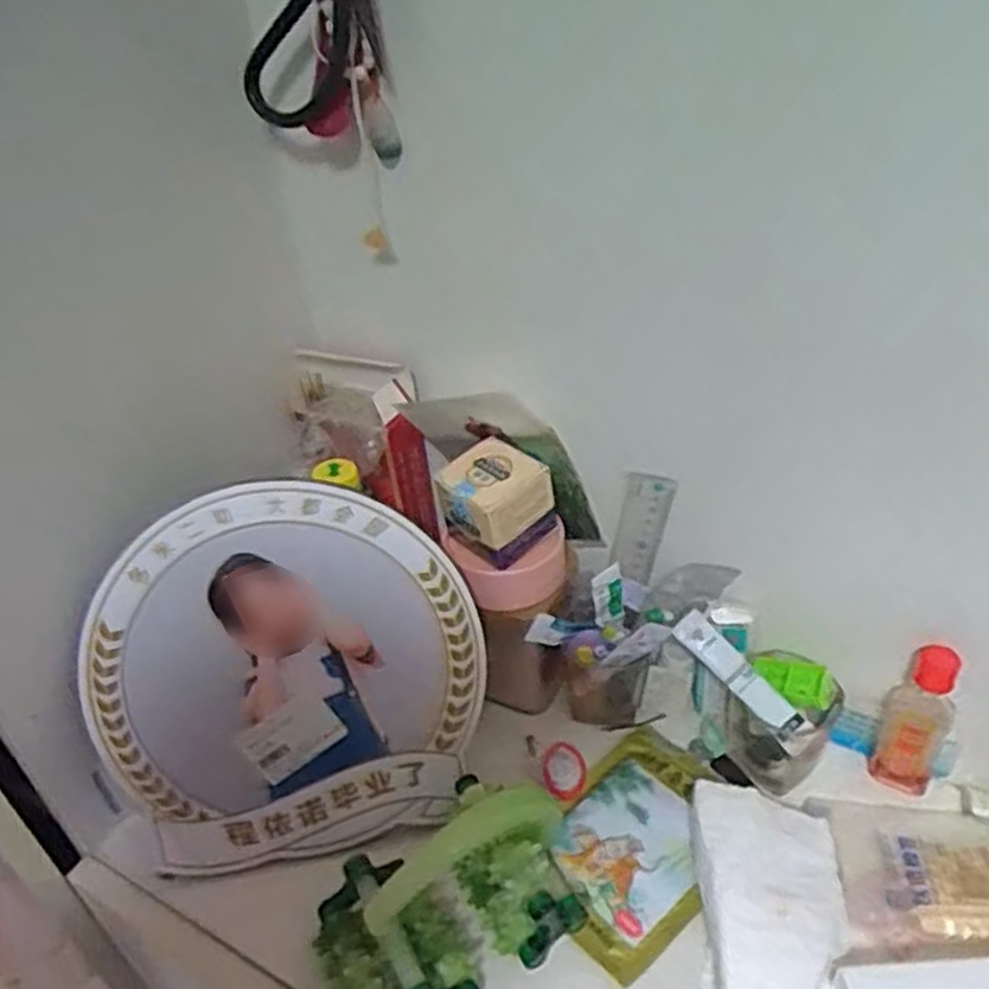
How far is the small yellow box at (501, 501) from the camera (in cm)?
56.1
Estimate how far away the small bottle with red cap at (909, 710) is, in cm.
53.6
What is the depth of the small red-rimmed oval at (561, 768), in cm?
59.2
